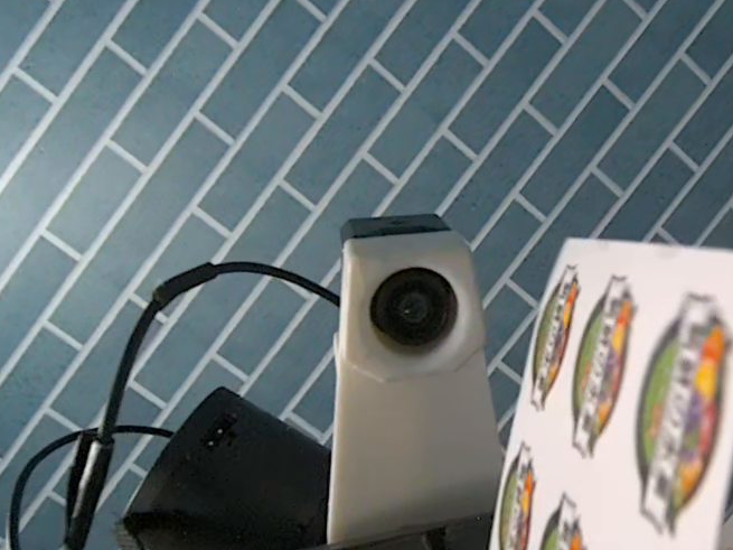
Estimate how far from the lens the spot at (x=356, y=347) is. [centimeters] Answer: I'd estimate 18.6 centimeters.
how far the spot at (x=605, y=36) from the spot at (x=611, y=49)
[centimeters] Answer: Somewhere around 1.2 centimeters.
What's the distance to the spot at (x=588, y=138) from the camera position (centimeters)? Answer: 66.4 centimeters, roughly.
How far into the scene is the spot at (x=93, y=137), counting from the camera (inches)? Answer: 29.0 inches, roughly.
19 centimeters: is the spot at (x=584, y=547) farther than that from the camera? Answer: Nope
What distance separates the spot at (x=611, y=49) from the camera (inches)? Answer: 25.5 inches from the camera.
